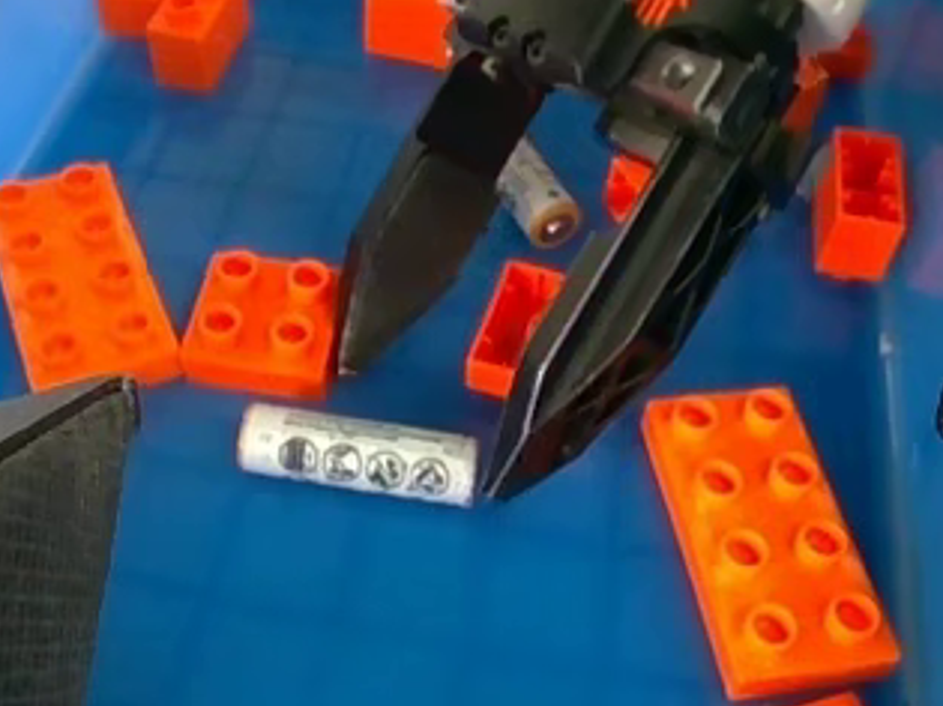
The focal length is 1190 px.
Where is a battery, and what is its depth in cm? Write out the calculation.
Location: (351, 456)
Opposite edges: (241, 436), (475, 474)
Span in the image = sqrt((475 - 241)**2 + (474 - 436)**2) = 237 px
Actual span ~ 4.4 cm
Depth = focal length * actual span / span in the image = 1190 * 4.4 / 237 = 22.1 cm
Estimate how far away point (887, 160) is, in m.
0.26
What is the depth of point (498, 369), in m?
0.23
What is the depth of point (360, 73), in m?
0.30
